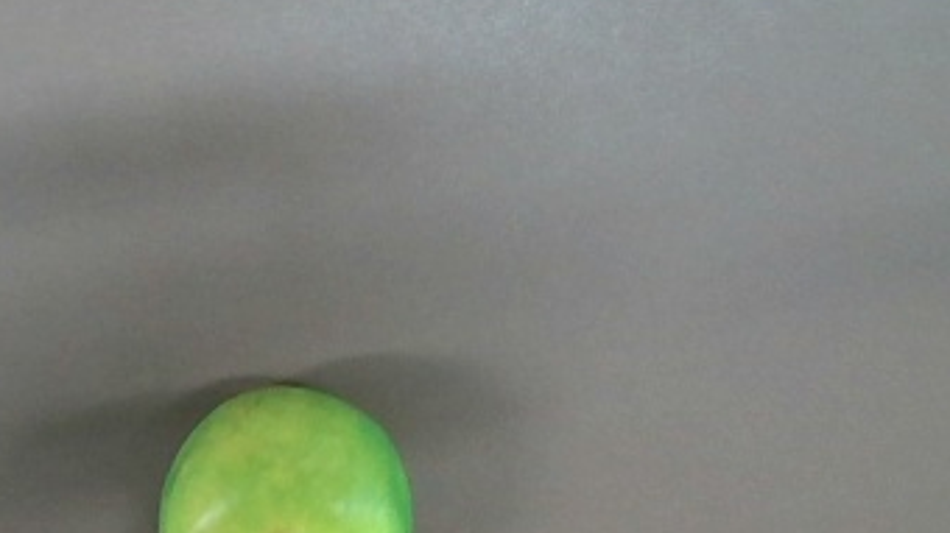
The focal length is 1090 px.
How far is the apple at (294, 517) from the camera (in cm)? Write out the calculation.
True size ≈ 7.9 cm
Edges: (160, 517), (412, 517)
Size in pixels = 412 − 160 = 252 px
Depth = focal length × true size ÷ size in pixels = 1090 × 7.9 ÷ 252 = 34.2 cm
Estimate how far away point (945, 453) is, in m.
0.375
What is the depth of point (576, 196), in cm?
35.8
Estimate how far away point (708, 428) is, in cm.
37.5
